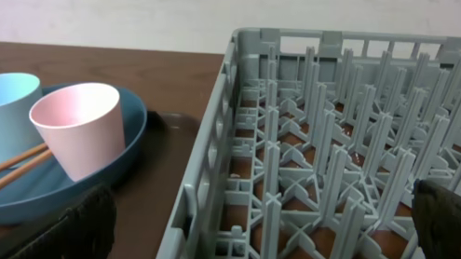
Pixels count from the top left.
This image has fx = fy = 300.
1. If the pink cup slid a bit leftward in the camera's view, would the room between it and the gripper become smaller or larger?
larger
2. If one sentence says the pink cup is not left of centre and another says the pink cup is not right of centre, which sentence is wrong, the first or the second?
the first
